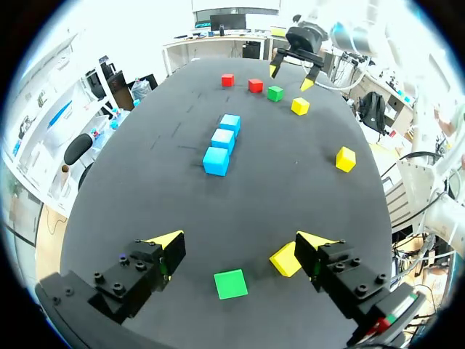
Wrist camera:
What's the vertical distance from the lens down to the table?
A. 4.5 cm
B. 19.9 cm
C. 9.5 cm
B
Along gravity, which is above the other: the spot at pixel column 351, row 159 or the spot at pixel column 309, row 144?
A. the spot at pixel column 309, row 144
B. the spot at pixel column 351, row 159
B
